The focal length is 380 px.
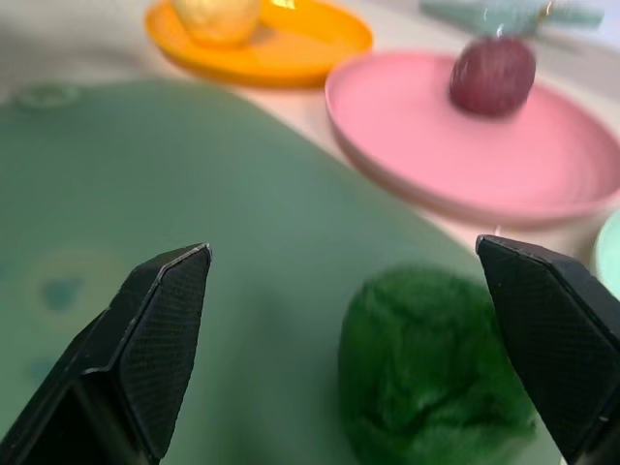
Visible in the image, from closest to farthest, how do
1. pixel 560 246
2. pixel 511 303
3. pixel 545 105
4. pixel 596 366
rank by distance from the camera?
1. pixel 596 366
2. pixel 511 303
3. pixel 560 246
4. pixel 545 105

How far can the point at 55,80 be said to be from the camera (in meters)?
0.260

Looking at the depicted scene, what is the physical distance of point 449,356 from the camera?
3.53 inches

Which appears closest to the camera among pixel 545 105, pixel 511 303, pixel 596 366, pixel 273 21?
pixel 596 366

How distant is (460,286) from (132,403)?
8.5cm

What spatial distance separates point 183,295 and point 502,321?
7.5cm

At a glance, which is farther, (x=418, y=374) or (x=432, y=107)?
(x=432, y=107)

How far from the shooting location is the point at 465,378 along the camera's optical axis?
0.285 feet

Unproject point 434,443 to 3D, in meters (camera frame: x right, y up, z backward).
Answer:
(0.028, -0.046, -0.082)

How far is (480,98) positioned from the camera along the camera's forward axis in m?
0.273

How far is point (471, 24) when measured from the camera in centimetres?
47.4

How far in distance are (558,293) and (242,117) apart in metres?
0.223

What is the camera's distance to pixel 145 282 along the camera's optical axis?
70 mm

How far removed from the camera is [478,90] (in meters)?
0.271

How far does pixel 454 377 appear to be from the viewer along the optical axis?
8.7cm

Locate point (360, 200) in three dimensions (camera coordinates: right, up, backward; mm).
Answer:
(29, 17, -208)

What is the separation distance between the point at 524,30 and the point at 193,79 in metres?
0.449

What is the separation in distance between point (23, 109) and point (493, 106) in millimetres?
309

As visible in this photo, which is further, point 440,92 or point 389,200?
point 440,92

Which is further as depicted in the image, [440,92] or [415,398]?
[440,92]

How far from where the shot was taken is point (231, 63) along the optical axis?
312 millimetres

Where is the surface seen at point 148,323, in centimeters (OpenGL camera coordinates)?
(-2.7, -1.5, -6.5)

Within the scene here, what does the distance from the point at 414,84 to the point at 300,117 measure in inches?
4.38
